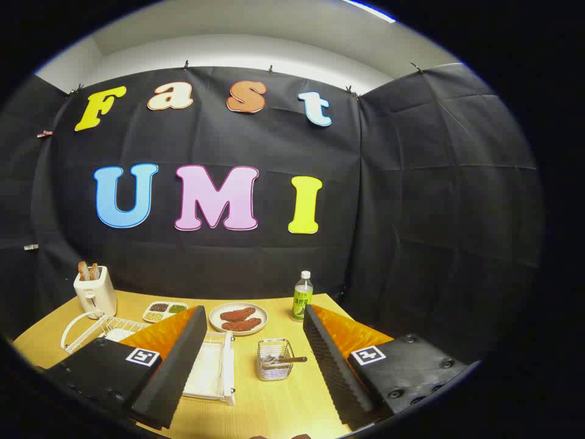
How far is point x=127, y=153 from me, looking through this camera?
58.4 cm
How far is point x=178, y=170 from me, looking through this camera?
68.7 cm
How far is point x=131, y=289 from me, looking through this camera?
61.2 cm
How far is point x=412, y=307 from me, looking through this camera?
74.0 cm
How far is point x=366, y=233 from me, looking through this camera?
102.5 cm
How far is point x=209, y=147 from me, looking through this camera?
73.4 cm
